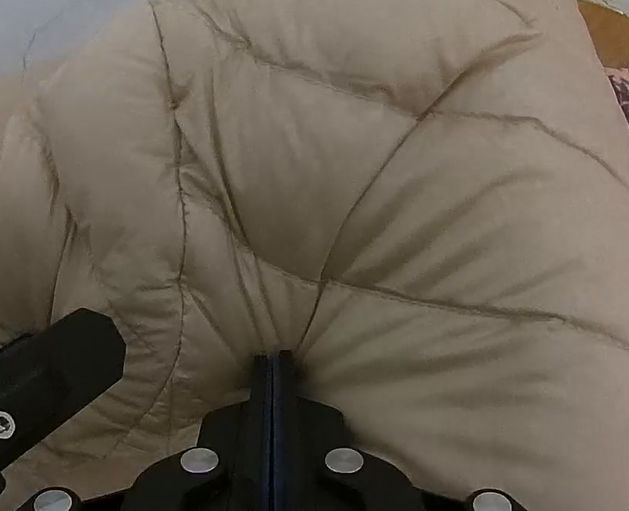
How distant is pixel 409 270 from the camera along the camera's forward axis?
10.8cm

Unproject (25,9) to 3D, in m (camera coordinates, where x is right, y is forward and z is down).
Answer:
(-0.204, 0.256, -0.180)

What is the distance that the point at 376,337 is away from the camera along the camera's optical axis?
0.108 m

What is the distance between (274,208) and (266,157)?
0.043ft

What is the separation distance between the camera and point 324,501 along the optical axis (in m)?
0.073

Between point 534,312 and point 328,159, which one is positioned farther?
point 328,159

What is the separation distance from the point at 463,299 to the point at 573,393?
3.2cm

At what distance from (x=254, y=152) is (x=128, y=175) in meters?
0.034

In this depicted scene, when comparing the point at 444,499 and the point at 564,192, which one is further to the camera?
the point at 564,192

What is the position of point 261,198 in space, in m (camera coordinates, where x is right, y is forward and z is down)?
(-0.013, 0.116, -0.014)

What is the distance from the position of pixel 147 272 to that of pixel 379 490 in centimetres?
7.6

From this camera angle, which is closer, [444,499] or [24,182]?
[444,499]

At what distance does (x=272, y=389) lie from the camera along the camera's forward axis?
0.103m

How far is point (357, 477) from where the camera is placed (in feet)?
0.245

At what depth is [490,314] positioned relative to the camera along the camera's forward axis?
0.095 m

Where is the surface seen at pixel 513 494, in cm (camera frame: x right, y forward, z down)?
(4.0, 7.7, 4.6)

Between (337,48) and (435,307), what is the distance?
0.237 ft

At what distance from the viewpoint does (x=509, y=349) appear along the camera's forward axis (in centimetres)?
9.1

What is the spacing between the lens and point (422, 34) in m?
0.116

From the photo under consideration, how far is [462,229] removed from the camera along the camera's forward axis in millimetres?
103
